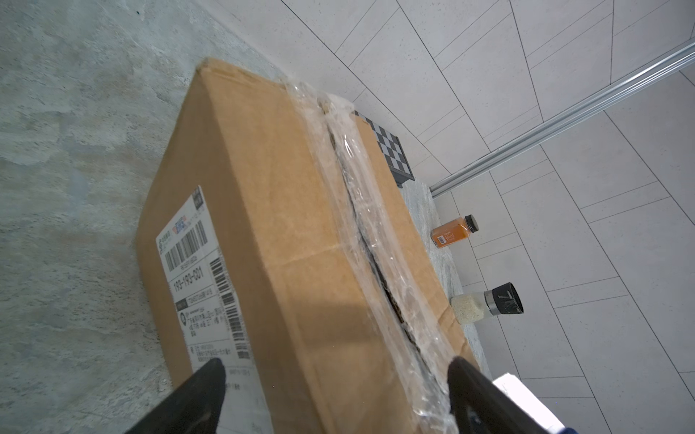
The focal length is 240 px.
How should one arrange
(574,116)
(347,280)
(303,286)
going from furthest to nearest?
(574,116)
(347,280)
(303,286)

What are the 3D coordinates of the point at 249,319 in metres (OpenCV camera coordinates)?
(-0.032, 0.030, 0.090)

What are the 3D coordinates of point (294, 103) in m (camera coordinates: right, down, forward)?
(-0.021, -0.059, 0.121)

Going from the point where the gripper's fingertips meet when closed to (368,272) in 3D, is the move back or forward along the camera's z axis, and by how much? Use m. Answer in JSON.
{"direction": "forward", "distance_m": 0.027}

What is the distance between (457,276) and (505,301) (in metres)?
0.188

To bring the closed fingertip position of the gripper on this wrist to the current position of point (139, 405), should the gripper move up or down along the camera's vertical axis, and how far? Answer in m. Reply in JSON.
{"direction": "down", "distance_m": 0.056}

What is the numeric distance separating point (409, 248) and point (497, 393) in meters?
0.092

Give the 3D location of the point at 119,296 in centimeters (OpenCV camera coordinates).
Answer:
(-15.3, 4.2, 17.1)

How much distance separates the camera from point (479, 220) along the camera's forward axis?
758 millimetres

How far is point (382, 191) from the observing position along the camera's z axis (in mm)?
148

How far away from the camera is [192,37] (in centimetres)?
31.5

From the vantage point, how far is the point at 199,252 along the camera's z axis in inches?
4.26

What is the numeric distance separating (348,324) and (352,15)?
48.5 centimetres

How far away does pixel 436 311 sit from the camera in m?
0.154

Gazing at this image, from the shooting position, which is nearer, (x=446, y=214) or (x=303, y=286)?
(x=303, y=286)

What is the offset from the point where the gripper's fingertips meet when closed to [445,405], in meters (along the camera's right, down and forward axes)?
(0.052, 0.025, 0.019)

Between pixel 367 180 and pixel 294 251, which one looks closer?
pixel 294 251

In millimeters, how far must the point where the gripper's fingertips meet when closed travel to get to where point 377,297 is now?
39

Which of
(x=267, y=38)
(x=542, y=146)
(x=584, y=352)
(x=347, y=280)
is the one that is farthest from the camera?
(x=542, y=146)

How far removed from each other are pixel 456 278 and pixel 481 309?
14.0cm

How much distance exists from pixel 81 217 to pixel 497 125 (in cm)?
82.7

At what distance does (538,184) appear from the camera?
669 mm

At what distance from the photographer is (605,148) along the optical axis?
58.9 cm

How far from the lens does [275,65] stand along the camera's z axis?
17.63 inches

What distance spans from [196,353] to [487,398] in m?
0.135

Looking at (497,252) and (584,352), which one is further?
(497,252)

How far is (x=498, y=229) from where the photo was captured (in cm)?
71.6
